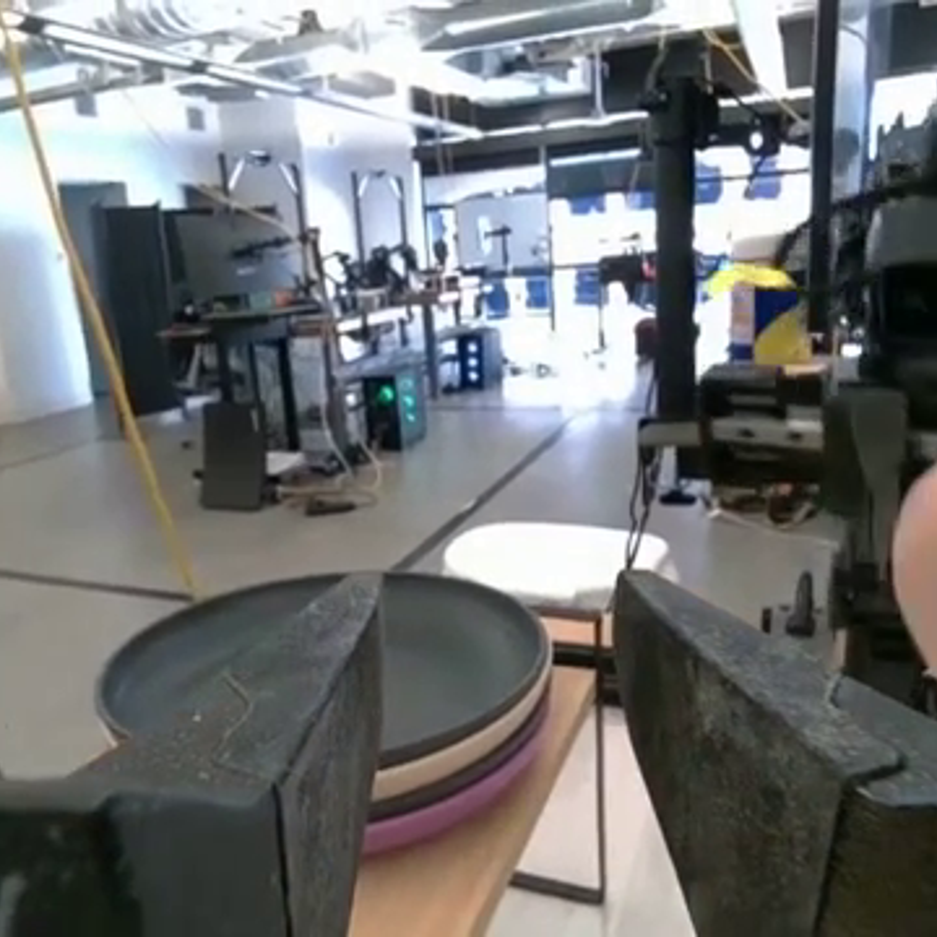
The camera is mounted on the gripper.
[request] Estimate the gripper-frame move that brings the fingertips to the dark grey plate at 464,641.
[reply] right by 0.6 centimeters, down by 15.3 centimeters and forward by 25.1 centimeters
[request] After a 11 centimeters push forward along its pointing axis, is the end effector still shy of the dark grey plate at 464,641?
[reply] yes
